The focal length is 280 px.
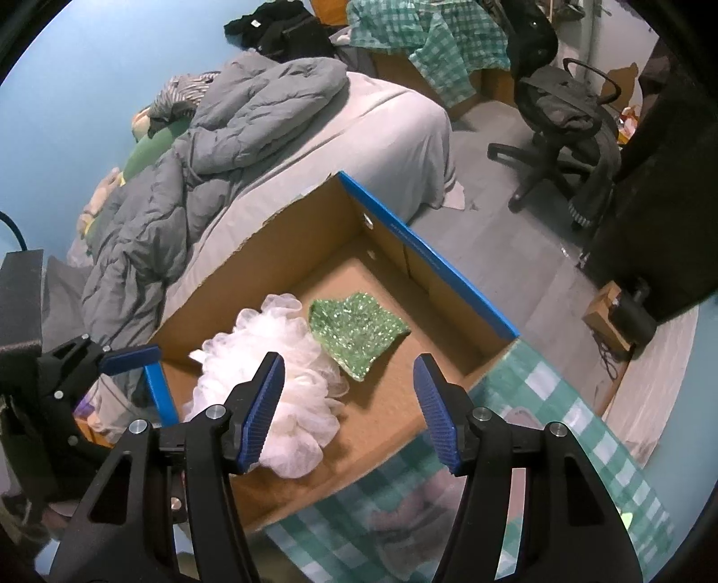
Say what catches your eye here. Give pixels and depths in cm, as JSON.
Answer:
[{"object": "green sponge", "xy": [356, 329], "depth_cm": 25.9}, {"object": "box", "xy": [251, 251], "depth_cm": 26.6}]

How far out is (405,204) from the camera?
102.1 cm

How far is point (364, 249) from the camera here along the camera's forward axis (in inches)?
13.45

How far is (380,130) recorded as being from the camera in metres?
0.776

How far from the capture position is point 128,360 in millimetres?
154

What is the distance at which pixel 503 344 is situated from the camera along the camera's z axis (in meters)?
0.186

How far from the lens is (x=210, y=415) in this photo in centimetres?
7.3

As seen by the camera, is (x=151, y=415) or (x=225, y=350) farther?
(x=151, y=415)

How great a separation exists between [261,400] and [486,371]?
147mm

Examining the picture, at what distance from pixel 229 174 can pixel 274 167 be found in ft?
0.496

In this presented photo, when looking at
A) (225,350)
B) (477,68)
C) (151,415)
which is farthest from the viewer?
(477,68)

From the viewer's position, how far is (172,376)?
272 mm

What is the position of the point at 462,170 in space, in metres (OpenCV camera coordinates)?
(0.557, -0.582, 1.168)

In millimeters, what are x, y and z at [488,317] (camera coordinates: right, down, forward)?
(103, 20, 184)

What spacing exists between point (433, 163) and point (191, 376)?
3.319 ft

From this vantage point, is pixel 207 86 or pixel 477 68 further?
pixel 477 68

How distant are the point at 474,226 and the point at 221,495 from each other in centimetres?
119.3

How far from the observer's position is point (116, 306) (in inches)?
22.13
